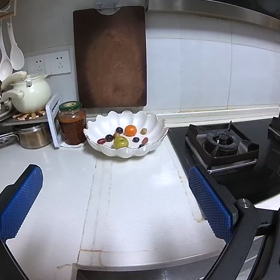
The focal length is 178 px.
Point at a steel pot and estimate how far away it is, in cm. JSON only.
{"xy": [31, 136], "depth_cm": 58.8}
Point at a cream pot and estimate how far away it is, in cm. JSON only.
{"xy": [30, 93], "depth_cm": 55.8}
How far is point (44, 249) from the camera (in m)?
0.254
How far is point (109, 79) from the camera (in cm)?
66.1
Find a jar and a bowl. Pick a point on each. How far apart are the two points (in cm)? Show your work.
Jar: pixel (72, 122), depth ~ 58.5 cm
Bowl: pixel (146, 120), depth ~ 68.5 cm
Gap across the image ~ 26.6 cm
Depth gap = 68.5 - 58.5 = 10.0 cm
Total distance = sqrt(gap across the image**2 + depth gap**2) = sqrt(26.6**2 + 10.0**2) = 28.4 cm
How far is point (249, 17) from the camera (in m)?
0.473
